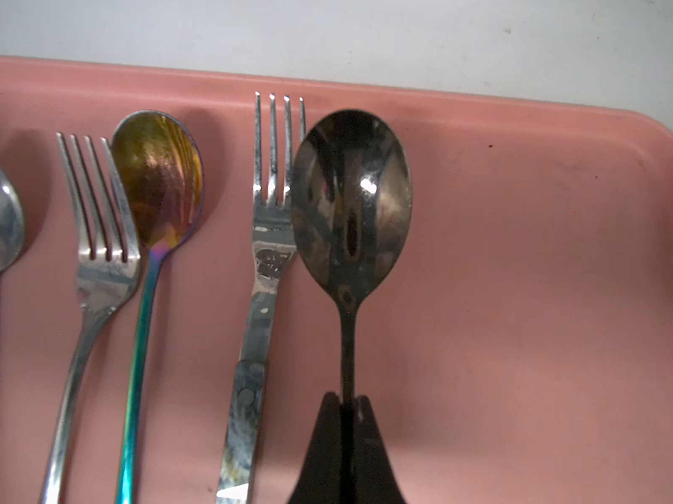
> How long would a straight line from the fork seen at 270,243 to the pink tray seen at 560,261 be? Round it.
5in
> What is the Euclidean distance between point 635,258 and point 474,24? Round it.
6in
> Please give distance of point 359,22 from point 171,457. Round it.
8in
